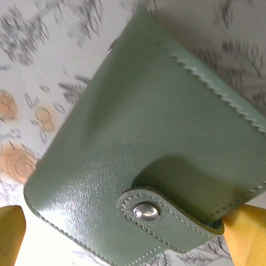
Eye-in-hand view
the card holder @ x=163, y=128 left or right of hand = right
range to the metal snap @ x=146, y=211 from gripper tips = 1.7cm
